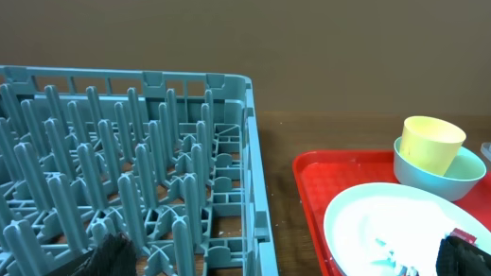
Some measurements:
Which side should I shove the rack seen at (126,192) from, right or left, so it slides out of the frame across the more distant side edge?
=> left
Turning the photo upside down by spinning it 180 degrees, on which side would the rack seen at (126,192) appear, right or left?
=> right
